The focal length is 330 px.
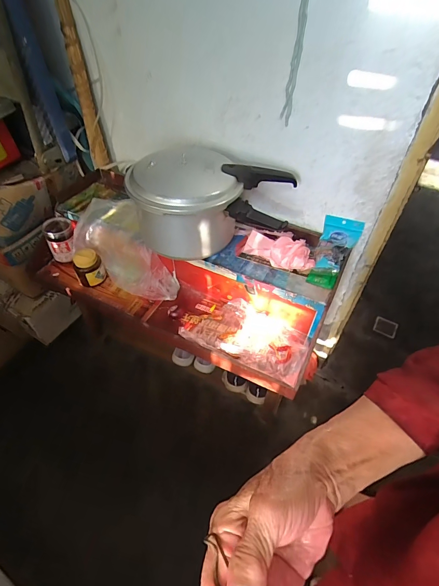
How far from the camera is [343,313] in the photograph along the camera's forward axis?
107.8cm

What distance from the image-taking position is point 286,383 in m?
0.77

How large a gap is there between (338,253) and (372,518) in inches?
24.90

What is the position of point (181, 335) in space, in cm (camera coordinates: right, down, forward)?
(-10.0, 11.2, 85.7)

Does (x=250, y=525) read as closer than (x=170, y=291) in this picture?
Yes

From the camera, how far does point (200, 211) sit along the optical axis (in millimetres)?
729

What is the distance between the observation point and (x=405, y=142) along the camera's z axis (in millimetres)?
668

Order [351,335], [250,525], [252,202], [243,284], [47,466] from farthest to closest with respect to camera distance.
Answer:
1. [351,335]
2. [47,466]
3. [252,202]
4. [243,284]
5. [250,525]

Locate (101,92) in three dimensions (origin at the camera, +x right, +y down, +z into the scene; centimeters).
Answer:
(-38.3, -65.1, 106.4)

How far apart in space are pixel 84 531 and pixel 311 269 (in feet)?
3.38

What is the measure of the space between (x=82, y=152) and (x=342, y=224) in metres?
0.89

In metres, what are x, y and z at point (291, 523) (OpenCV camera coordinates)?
(0.046, 0.146, 0.207)

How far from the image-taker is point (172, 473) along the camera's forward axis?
3.771ft

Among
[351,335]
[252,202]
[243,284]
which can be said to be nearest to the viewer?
[243,284]

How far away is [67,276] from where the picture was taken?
1.04 meters

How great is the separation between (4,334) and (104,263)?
71.5 cm

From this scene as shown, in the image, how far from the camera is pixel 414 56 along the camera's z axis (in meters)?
0.60

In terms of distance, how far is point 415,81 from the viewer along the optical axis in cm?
60.1

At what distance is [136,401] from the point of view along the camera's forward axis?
1.23 metres

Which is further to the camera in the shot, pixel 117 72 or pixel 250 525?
pixel 117 72

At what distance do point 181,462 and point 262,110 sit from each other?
1.14 meters

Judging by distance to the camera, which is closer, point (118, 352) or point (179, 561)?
point (179, 561)

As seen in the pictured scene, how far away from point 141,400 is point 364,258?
0.92 meters
